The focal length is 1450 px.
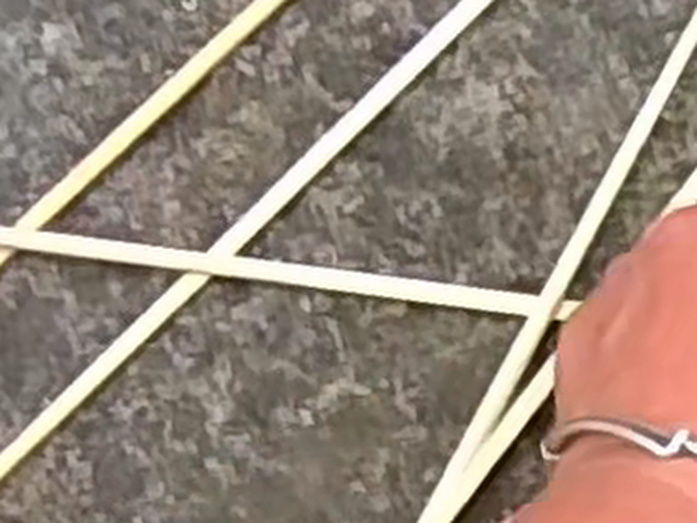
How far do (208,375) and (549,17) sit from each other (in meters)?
0.143

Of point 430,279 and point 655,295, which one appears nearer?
point 655,295

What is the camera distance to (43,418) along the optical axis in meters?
0.433

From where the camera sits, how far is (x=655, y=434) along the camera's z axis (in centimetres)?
31.7

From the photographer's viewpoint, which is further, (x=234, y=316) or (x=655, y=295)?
(x=234, y=316)

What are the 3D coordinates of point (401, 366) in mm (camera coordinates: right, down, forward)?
(15, 31, 422)

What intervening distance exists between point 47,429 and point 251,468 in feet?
0.205

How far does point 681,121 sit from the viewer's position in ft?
1.366

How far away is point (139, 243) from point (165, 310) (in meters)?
0.021

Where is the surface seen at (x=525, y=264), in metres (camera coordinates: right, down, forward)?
(0.051, 0.001, 0.420)

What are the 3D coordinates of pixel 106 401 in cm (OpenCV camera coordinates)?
(-7.2, 4.2, 43.2)

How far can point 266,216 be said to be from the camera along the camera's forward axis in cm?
42.9

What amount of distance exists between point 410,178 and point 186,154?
0.067 m

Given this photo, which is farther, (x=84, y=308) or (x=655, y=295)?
(x=84, y=308)

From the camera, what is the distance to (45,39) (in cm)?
44.1

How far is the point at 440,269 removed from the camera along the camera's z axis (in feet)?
1.385

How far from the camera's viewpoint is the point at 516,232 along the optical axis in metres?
0.421

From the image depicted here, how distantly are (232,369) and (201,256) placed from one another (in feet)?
0.113

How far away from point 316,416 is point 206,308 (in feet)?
0.149

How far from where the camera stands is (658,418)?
0.326 metres

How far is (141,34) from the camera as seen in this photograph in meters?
0.437
